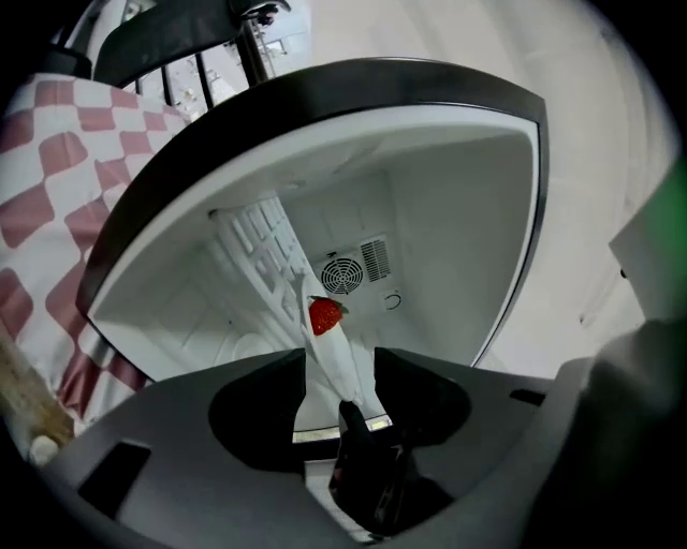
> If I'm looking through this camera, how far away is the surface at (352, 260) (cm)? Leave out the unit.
29.0
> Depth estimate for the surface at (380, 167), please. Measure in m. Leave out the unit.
0.213
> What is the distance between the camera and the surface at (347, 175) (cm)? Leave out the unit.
22.0
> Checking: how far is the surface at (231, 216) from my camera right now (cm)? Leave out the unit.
8.2
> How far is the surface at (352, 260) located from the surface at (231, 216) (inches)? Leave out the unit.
8.8
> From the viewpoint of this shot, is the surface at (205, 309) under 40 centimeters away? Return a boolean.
true
